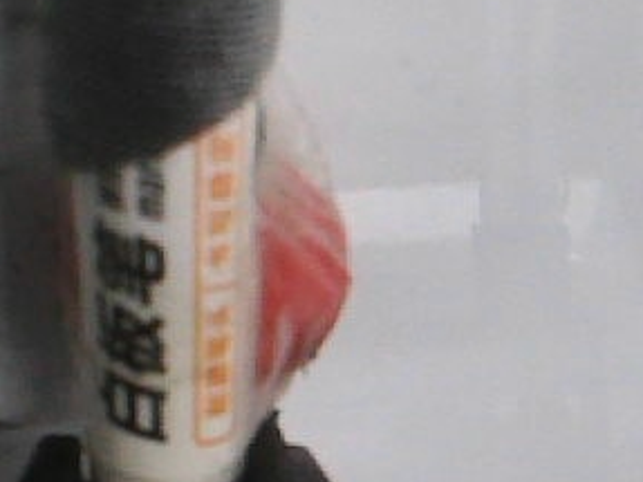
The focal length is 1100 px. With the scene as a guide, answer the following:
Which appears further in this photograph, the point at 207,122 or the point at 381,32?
the point at 381,32

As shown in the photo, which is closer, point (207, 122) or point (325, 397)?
point (207, 122)

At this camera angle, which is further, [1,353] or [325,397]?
[325,397]

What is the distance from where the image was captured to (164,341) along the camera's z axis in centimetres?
9.7

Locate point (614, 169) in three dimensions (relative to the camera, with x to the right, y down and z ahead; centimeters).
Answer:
(3.3, -0.8, 13.3)

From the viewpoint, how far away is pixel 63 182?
9.6cm

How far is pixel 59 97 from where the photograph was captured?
91 millimetres

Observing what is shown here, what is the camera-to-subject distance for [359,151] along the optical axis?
124 millimetres

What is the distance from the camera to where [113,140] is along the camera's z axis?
0.294ft

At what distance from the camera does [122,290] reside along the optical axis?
3.74 inches

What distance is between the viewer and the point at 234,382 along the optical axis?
0.102m

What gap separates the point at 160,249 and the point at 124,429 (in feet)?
0.061

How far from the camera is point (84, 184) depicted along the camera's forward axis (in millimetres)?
93

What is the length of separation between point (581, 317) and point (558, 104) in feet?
0.111

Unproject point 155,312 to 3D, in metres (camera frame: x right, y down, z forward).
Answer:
(-0.015, 0.006, 0.096)

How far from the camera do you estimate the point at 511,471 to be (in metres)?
0.164

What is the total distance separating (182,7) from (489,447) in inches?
3.74

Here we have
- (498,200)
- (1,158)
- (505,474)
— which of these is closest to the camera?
(1,158)

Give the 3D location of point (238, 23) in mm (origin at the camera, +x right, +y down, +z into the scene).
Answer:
(-7, -17, 88)

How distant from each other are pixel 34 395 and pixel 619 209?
74 millimetres

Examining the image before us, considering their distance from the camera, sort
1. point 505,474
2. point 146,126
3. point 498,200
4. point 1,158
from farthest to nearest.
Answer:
point 505,474
point 498,200
point 1,158
point 146,126

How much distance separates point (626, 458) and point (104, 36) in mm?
112
